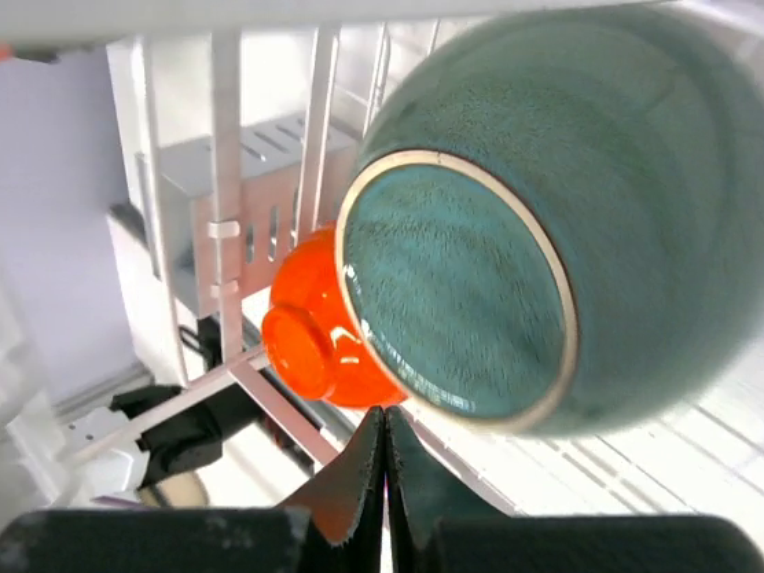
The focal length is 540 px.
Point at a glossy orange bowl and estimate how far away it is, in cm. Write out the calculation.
Pixel: (318, 353)
Edges: (286, 259), (349, 407)
Size in the image = √((349 − 286)² + (407 − 259)²) = 161 px
Actual size ≈ 8.4 cm
Distance from the camera = focal length × actual size / size in the image = 540 × 8.4 / 161 = 28.2 cm
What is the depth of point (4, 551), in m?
0.03
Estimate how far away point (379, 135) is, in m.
0.16
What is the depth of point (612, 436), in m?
0.29
